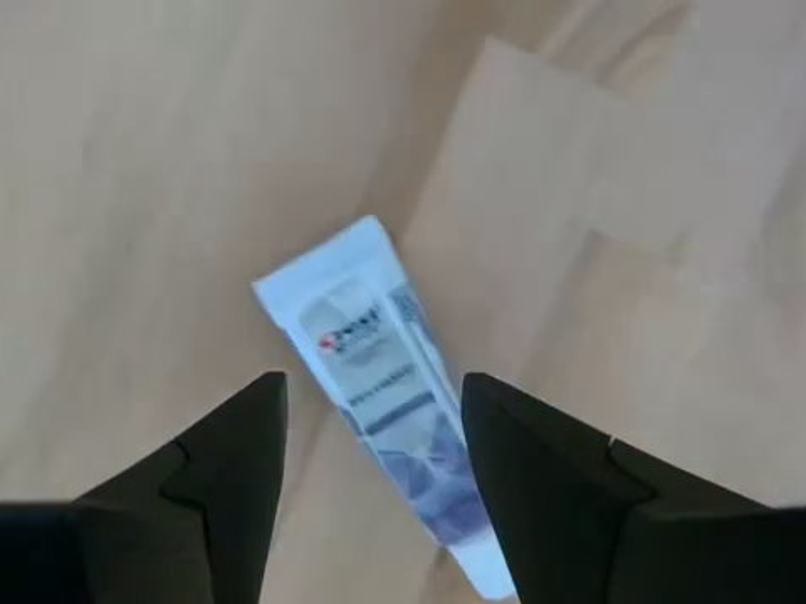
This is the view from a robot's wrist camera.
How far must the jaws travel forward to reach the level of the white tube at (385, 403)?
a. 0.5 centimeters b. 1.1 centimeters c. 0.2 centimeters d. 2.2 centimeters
d
